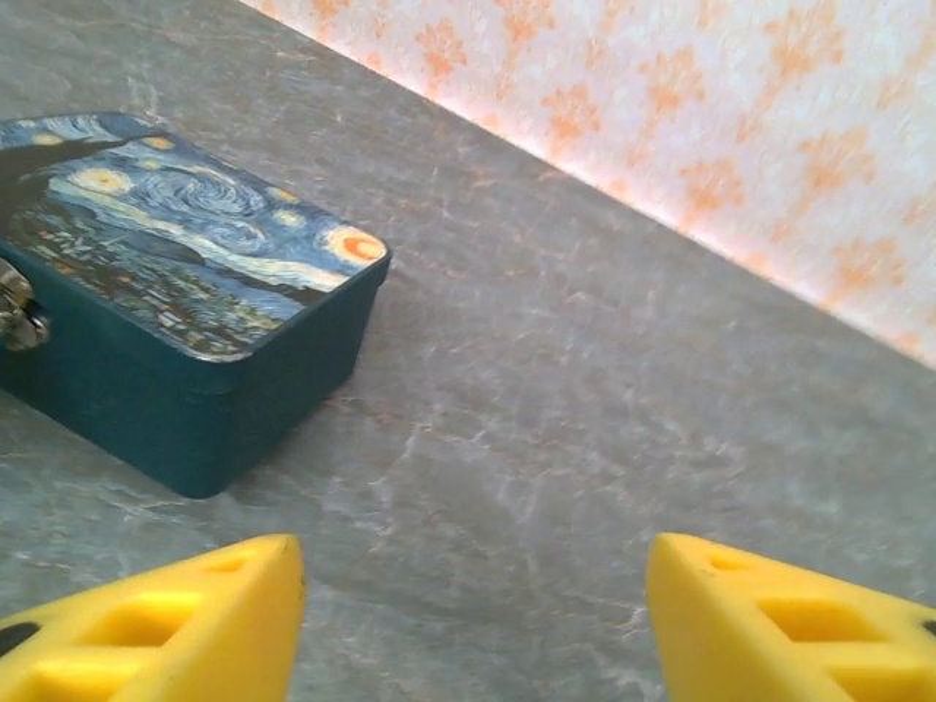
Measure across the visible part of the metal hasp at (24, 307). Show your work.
Physical size ~ 2.8 cm
Opposite edges: (24, 277), (24, 350)
Apparent size = 350 - 277 = 73 px
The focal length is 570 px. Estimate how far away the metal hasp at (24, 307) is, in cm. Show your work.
Distance = focal length * physical size / apparent size = 570 * 2.8 / 73 = 21.9 cm
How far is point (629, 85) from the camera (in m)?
0.49
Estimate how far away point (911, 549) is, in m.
0.33
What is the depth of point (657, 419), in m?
0.35
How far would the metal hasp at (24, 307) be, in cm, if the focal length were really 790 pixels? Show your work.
Distance = focal length * physical size / apparent size = 790 * 2.8 / 73 = 30.3 cm
